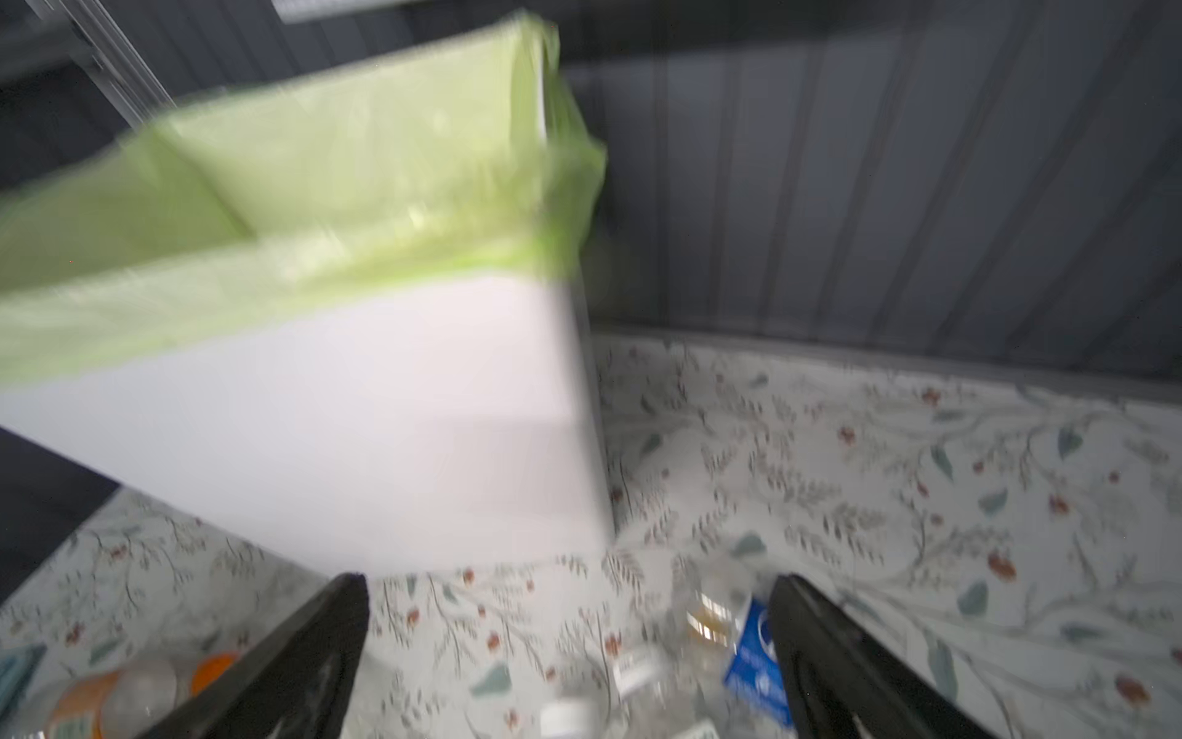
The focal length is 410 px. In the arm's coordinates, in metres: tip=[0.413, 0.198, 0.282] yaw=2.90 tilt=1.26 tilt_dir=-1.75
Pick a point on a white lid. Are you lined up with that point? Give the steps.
White lid: pixel (642, 666)
Where the gripper would land if lowered vertically: (634, 732)
Gap right in the picture ≈ 0.011 m
Gap up in the picture ≈ 0.027 m
Picture right, in the arm's axes = (cos(yaw), sin(yaw)) = (cos(2.90), sin(2.90)) = (-0.971, 0.239)
Picture up, in the arm's axes = (-sin(yaw), cos(yaw)) = (-0.239, -0.971)
Move = gap right * picture right + gap up * picture up = 0.011 * (-0.971, 0.239) + 0.027 * (-0.239, -0.971) = (-0.017, -0.024) m
New position = tip + move = (0.413, 0.198) + (-0.017, -0.024) = (0.396, 0.174) m
Length of the move = sqrt((-0.017)^2 + (-0.024)^2) = 0.029 m
Lined up (within 0.02 m)? 0.029 >= 0.02, so no
